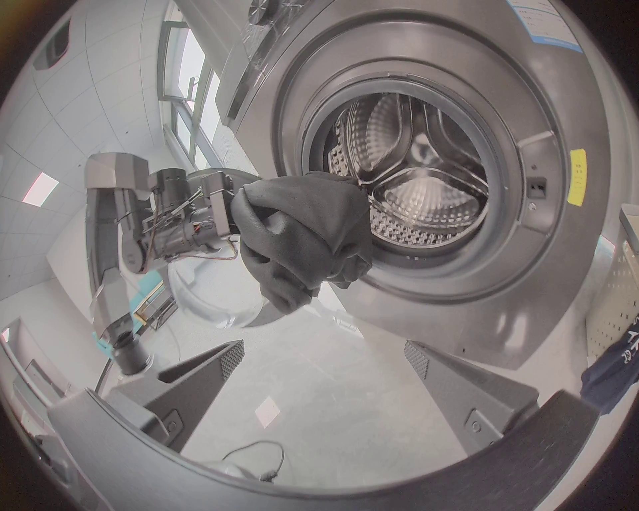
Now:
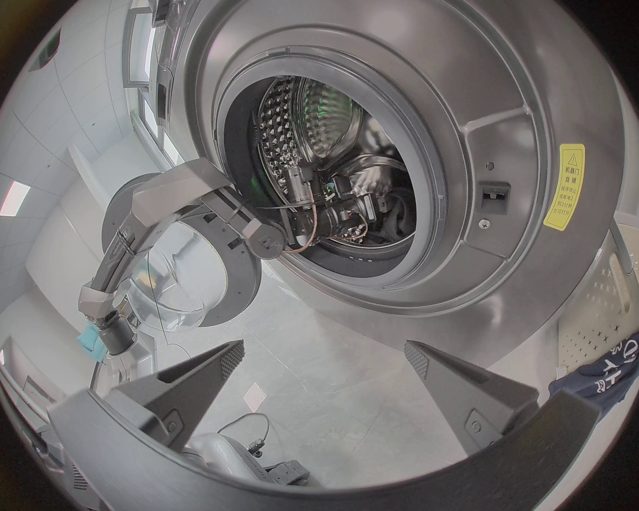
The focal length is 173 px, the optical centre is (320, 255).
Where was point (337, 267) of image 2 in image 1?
[399, 263]
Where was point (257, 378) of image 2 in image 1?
[291, 385]
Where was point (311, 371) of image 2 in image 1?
[351, 377]
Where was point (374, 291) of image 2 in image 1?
[436, 282]
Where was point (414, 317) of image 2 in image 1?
[472, 304]
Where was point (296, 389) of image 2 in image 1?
[335, 395]
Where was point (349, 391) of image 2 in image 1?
[394, 396]
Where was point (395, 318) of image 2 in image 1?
[452, 309]
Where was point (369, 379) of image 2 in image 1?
[414, 383]
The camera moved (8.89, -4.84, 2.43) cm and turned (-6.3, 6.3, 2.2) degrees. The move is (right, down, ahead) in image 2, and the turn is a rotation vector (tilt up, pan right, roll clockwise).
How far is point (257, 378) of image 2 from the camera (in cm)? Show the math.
Match in image 1: (291, 385)
Lens distortion: too large to triangulate
Depth by eye: about 54.1 cm
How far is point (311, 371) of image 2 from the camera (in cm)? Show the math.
Match in image 1: (351, 377)
Lens distortion: too large to triangulate
Depth by eye: about 49.4 cm
